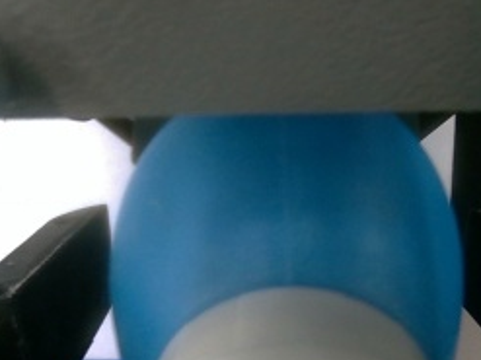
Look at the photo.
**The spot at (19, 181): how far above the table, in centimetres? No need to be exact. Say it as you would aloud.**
zero centimetres

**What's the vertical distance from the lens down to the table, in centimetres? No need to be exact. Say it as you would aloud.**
twenty-four centimetres

